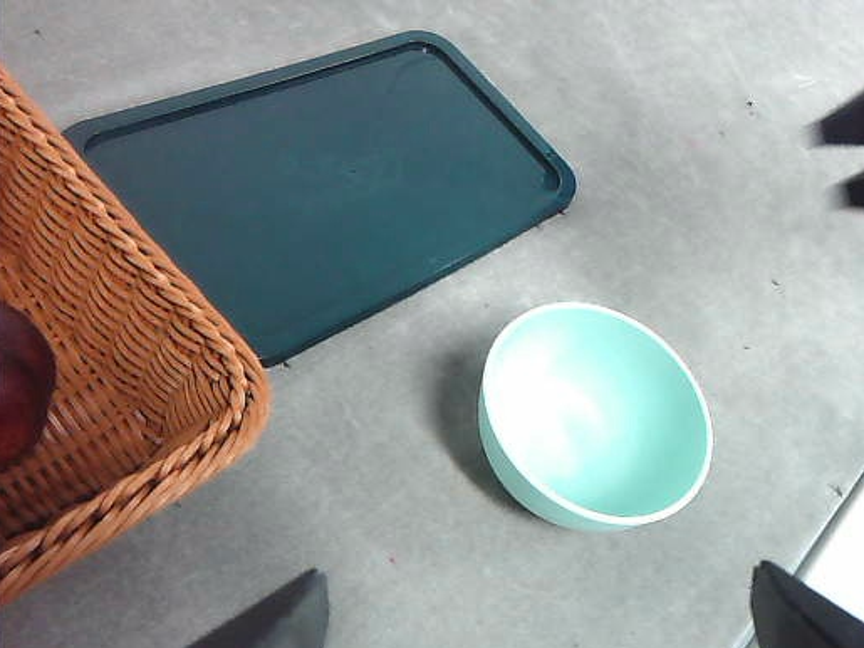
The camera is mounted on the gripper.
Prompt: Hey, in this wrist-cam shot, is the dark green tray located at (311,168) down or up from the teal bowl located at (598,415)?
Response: Up.

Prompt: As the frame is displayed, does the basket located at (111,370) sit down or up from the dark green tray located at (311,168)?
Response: Down.

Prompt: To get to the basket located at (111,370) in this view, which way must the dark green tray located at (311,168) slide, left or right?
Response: Left.

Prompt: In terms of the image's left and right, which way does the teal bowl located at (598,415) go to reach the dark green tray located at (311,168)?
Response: Left.

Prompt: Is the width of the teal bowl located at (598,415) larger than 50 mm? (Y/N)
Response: Y.

